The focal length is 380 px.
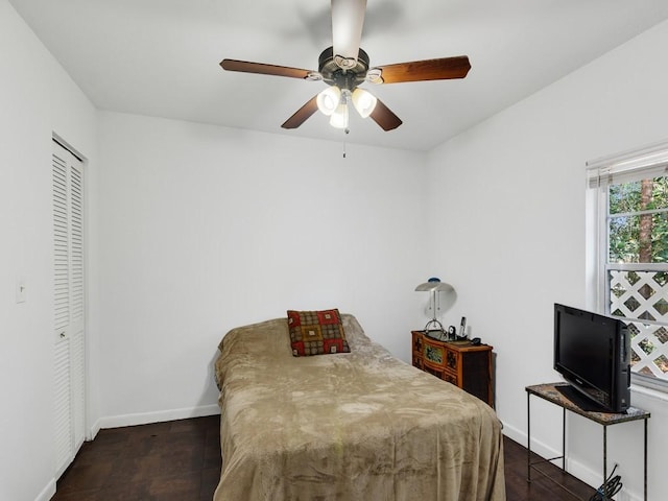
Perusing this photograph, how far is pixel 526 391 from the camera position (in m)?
2.67

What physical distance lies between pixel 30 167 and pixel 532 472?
11.7 feet

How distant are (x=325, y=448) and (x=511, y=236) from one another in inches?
87.0

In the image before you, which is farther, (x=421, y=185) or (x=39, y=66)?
(x=421, y=185)

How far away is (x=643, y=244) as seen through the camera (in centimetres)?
225

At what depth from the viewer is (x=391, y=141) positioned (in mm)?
3941

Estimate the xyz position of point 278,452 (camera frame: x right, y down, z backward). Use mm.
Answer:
(-244, 883, -1676)

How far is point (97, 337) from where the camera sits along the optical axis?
3141mm

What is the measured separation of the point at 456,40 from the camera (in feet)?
7.14

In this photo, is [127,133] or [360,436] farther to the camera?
[127,133]

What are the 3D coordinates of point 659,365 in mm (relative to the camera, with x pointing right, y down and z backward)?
(1804, 640, -2127)

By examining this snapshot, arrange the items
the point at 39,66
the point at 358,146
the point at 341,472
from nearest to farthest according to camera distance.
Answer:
1. the point at 341,472
2. the point at 39,66
3. the point at 358,146

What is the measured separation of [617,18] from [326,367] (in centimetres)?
273

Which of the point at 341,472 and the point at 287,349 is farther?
the point at 287,349

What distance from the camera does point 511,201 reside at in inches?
120

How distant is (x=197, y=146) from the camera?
347 centimetres

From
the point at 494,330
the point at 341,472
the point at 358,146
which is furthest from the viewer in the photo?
the point at 358,146

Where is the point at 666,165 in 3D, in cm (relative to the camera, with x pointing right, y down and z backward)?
(181, -46, -209)

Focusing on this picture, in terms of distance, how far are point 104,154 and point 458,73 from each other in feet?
9.41

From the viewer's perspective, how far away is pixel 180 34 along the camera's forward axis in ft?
7.02

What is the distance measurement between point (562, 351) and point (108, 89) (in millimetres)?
3615

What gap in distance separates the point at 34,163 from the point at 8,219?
44 cm

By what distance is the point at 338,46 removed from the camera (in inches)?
68.7
